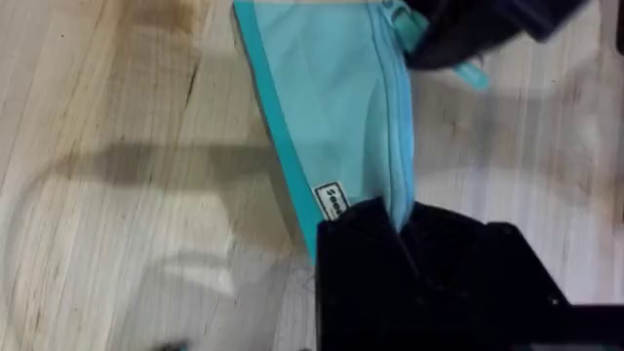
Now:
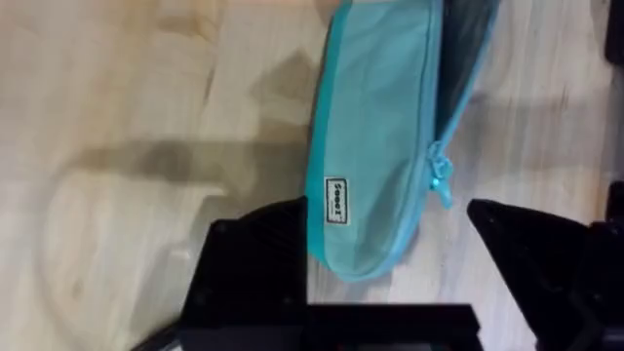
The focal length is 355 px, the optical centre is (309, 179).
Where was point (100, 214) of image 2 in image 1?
[68, 229]
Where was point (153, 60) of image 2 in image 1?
[127, 55]
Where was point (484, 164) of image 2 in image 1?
[495, 164]
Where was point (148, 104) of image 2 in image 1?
[122, 104]
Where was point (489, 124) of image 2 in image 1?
[499, 120]
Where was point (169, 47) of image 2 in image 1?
[145, 40]
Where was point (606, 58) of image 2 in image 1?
[618, 49]
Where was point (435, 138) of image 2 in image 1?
moved
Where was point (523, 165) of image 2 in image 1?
[536, 165]
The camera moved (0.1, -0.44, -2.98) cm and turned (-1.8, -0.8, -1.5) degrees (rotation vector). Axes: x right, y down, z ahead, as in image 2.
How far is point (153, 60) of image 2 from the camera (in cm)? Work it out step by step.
Match in image 1: (127, 55)
Lens distortion: small
With the camera's turn undone = (127, 55) rotated by (1.8, 0.8, 1.5) degrees = (135, 39)
Shift in y = 39 − 60 = -21 px
Pixels from centre = 39 − 179 = -140 px
Depth = (focal length × move down − pixels from centre × move ahead) / shift = (355 × (-0.44) − (-140) × (-2.98)) / (-21) = (-156.2 − 417.2) / (-21) = -573.4 / (-21) = 27.3 cm
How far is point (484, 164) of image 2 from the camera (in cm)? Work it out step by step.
Match in image 1: (495, 164)
Lens distortion: small
With the camera's turn undone = (495, 164) rotated by (1.8, 0.8, 1.5) degrees = (502, 158)
Shift in x = 502 − 484 = 18 px
Pixels from centre = 502 − 309 = 193 px
Depth = (focal length × move right − pixels from centre × move ahead) / shift = (355 × 0.1 − 193 × (-2.98)) / 18 = (35.5 − (-575.14)) / 18 = 610.64 / 18 = 33.9 cm
